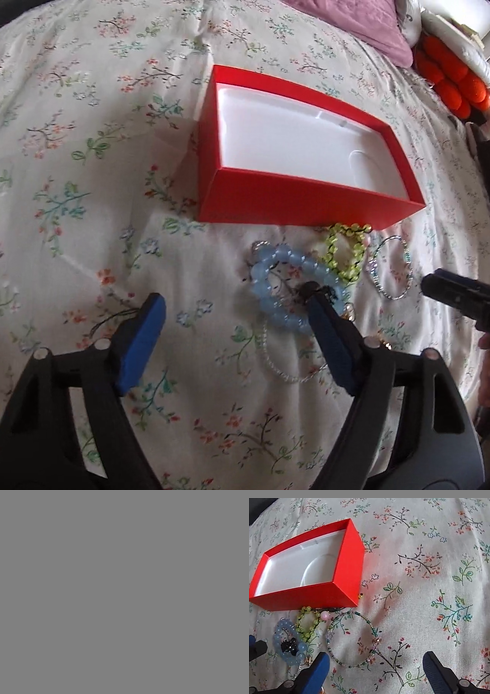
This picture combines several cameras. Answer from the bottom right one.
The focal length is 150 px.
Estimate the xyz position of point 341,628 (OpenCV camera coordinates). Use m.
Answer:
(-0.033, 0.037, 0.165)

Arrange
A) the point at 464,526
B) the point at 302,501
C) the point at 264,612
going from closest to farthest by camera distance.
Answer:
the point at 464,526, the point at 264,612, the point at 302,501

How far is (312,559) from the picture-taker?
18.1cm

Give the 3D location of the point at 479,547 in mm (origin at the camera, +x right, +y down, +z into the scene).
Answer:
(140, -70, 147)

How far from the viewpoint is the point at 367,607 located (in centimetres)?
16.4

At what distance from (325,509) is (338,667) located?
1.004 ft

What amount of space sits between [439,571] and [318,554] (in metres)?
0.148

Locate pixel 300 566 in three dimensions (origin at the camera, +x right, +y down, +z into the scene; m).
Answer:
(-0.093, -0.043, 0.183)

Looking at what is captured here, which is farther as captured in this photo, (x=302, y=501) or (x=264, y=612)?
(x=302, y=501)

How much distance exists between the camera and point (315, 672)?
8.0 cm

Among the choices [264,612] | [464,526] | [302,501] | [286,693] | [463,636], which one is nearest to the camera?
[286,693]

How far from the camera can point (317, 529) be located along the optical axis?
176 mm

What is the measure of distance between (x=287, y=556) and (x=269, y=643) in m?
0.144

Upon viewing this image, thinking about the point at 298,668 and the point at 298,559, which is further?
the point at 298,559

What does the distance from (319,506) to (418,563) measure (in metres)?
0.270

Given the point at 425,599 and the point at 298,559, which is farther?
the point at 298,559

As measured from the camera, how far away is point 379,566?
7.15 inches

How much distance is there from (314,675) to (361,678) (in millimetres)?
72

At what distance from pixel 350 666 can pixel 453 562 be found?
0.165 metres

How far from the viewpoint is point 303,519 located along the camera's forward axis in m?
0.292

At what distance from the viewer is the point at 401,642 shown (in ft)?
0.449

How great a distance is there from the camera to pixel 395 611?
5.87 inches

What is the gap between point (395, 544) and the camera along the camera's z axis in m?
0.188
